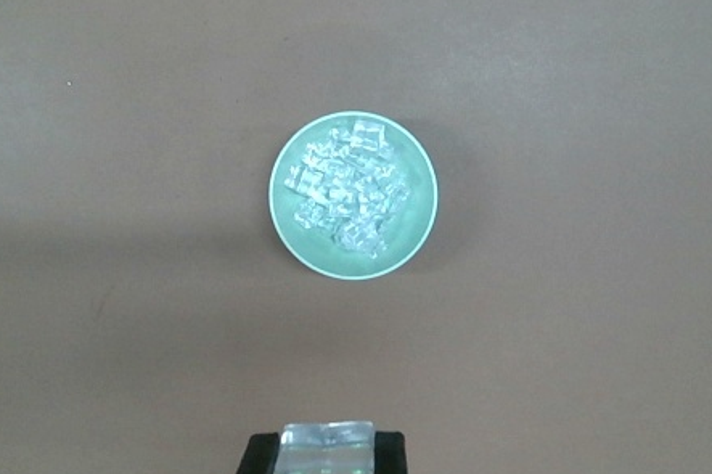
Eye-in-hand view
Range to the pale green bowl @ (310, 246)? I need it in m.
approximately 0.529 m
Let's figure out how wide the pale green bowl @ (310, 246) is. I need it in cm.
approximately 13.5 cm
